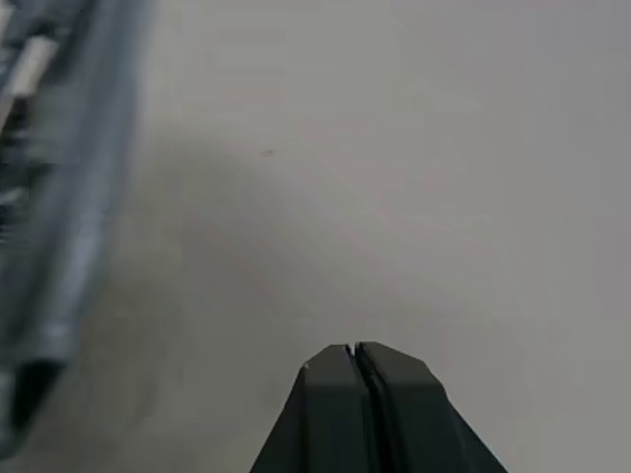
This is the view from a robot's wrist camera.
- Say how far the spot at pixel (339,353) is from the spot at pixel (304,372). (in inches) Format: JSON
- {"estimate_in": 0.4}
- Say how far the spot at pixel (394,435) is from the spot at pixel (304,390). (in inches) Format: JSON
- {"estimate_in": 0.5}
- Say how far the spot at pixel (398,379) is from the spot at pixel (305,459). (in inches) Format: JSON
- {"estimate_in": 0.7}
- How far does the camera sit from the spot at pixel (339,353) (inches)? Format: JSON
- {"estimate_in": 3.5}
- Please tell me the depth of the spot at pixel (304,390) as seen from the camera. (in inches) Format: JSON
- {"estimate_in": 3.0}
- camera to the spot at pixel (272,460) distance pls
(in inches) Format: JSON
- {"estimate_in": 2.7}
